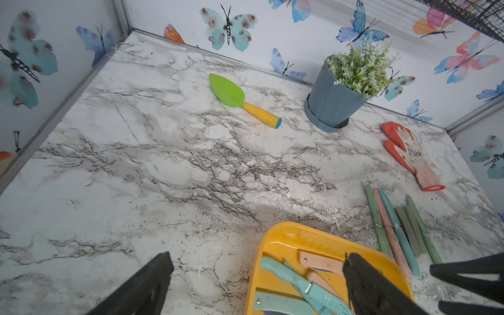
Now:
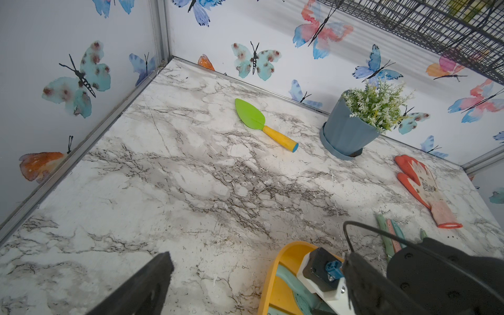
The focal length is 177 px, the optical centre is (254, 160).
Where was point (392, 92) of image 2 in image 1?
[378, 53]
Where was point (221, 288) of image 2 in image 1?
[206, 278]
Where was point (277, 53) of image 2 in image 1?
[253, 17]
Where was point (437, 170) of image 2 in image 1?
[422, 135]
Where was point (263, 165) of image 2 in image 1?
[245, 145]
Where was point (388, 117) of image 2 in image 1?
[374, 81]
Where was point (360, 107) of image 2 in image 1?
[344, 73]
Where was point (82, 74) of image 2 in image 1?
[13, 54]
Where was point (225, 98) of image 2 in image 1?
[199, 74]
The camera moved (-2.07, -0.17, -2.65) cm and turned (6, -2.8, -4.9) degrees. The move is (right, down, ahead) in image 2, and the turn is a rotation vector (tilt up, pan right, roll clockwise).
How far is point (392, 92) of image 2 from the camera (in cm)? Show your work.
Match in image 1: (378, 53)
Lens distortion: small, but non-square pixels can throw off triangulation
Depth ≈ 40.1 cm
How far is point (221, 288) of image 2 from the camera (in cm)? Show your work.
Match in image 1: (206, 278)
Lens distortion: small, but non-square pixels can throw off triangulation
Depth ≈ 26.7 cm
